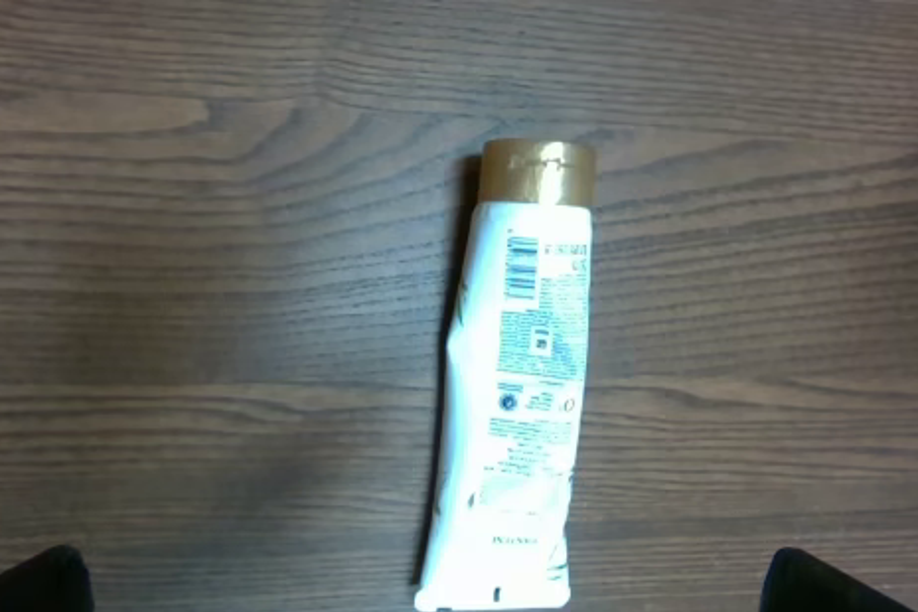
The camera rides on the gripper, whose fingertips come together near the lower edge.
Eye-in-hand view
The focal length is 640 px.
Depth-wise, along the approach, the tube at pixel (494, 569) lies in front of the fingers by 14.5 cm.
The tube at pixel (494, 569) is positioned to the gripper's right.
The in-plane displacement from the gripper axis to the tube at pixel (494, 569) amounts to 3.6 cm to the right and 13.9 cm down.
